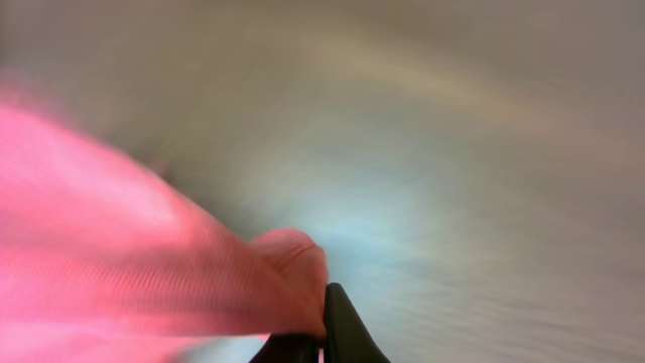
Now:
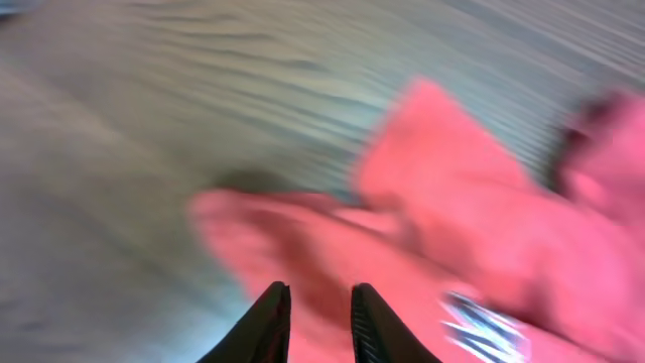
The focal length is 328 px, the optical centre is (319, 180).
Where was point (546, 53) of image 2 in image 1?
[280, 142]
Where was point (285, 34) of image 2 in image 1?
[128, 147]
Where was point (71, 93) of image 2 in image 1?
out of view
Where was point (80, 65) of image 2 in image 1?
out of view
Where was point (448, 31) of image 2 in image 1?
[225, 136]
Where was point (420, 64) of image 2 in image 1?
[209, 155]
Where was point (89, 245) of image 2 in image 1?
out of view
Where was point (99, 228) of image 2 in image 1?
out of view
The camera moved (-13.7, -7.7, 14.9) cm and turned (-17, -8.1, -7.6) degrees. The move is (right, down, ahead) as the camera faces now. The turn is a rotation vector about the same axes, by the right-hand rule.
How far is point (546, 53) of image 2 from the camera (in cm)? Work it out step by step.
In image 1: (280, 142)
Lens distortion: small
Corrected for the turn = (280, 142) rotated by (17, 8.1, 7.6) degrees = (338, 35)
Shift in x = 338 - 546 = -208 px
Pixels from centre = 338 - 319 = 19 px
Depth = (focal length · move right - pixels from centre · move ahead) / shift = (328 · (-13.7) - 19 · 14.9) / (-208) = (-4493.6 - 283.1) / (-208) = -4776.7 / (-208) = 23.0 cm
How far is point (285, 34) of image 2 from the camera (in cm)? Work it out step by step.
In image 1: (128, 147)
Lens distortion: small
Corrected for the turn = (128, 147) rotated by (17, 8.1, 7.6) degrees = (185, 25)
Shift in x = 185 - 285 = -100 px
Pixels from centre = 185 - 319 = -134 px
Depth = (focal length · move right - pixels from centre · move ahead) / shift = (328 · (-13.7) - (-134) · 14.9) / (-100) = (-4493.6 - (-1996.6)) / (-100) = -2497 / (-100) = 25.0 cm
